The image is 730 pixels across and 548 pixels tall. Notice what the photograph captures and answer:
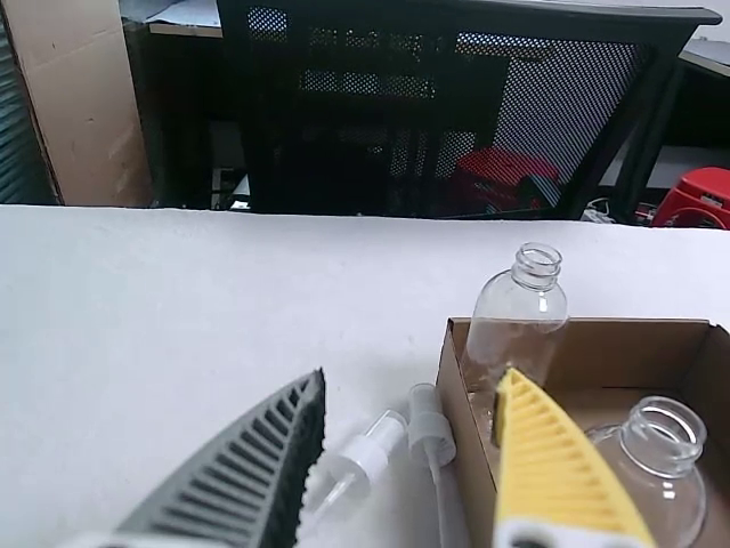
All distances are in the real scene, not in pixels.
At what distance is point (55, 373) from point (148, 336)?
0.213ft

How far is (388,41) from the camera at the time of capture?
650 millimetres

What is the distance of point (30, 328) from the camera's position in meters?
0.403

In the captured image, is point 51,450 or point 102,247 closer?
point 51,450

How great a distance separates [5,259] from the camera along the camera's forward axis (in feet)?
1.565

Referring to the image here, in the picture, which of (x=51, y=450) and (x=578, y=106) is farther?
(x=578, y=106)

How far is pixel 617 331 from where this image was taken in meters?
0.319

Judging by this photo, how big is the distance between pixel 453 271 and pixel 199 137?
193.4cm

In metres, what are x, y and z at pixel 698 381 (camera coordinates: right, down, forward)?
(0.212, 0.067, 0.329)

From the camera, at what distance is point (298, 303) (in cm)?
42.4

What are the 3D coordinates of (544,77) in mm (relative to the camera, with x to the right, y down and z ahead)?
(233, -260, 674)

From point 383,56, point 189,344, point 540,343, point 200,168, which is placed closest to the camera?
point 540,343

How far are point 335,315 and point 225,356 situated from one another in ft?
0.301

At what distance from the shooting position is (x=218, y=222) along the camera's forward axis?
0.537 meters

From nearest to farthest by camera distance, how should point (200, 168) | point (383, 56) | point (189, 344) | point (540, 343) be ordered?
point (540, 343), point (189, 344), point (383, 56), point (200, 168)

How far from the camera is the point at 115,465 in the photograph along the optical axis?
0.986ft

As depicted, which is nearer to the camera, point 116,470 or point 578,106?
point 116,470

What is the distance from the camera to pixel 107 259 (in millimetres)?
478

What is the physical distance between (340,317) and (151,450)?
0.165 meters

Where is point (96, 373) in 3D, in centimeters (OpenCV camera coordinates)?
(-18.9, 6.8, 36.2)

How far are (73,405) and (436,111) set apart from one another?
1.867ft

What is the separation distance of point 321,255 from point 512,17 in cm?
37.3

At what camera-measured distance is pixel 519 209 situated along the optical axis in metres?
0.814
